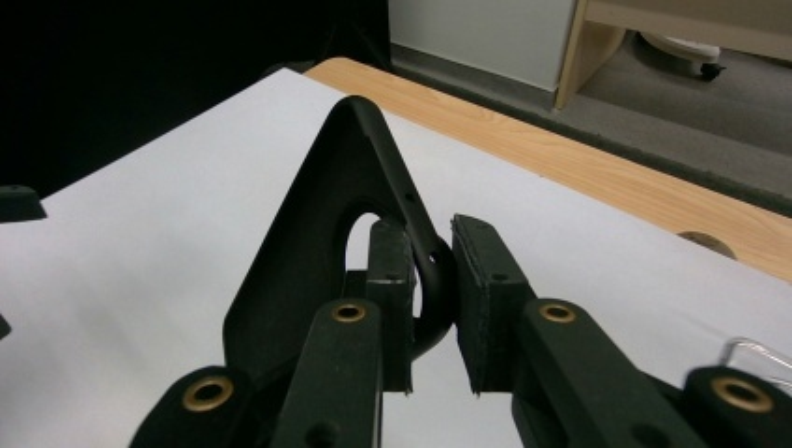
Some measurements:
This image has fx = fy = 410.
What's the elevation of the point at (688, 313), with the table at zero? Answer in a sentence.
It's 0.0 centimetres up.
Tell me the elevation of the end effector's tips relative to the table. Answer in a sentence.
I'd estimate 18.8 centimetres.
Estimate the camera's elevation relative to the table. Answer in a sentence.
It's 27.7 centimetres up.
